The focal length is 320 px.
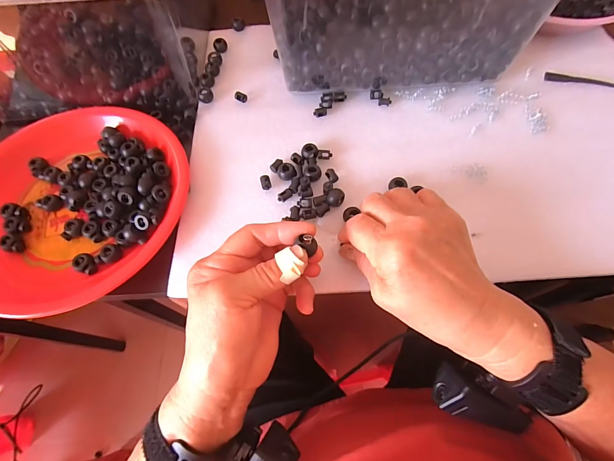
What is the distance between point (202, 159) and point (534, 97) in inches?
14.74

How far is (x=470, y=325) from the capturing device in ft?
0.671

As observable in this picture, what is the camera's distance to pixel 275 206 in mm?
317

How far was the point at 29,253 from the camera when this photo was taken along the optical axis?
12.19 inches

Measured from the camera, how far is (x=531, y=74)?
1.231 feet

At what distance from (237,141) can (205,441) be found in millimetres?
275

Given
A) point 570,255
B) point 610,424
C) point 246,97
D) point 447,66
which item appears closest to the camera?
point 610,424

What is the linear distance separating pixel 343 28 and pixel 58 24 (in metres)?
0.331

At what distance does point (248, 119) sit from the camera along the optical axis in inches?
14.39

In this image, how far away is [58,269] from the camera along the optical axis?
30.4 cm

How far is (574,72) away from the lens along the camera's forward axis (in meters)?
0.368

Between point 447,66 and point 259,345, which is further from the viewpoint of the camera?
point 447,66

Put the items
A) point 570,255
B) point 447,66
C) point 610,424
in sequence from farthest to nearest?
point 447,66 → point 570,255 → point 610,424

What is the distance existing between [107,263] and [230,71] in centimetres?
27.0

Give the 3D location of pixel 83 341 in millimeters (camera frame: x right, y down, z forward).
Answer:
(-673, 332, 956)

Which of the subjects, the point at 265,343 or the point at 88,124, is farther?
the point at 88,124

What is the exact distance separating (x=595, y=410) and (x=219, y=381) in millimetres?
240

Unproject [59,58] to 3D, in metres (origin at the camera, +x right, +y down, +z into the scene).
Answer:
(-0.294, -0.205, 0.378)

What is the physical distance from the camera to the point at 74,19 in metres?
0.367

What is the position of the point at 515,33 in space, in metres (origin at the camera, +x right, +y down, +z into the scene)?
(0.205, -0.194, 0.314)

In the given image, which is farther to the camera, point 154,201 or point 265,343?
point 154,201

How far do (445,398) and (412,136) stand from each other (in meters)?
0.255

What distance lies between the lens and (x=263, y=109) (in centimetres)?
37.2
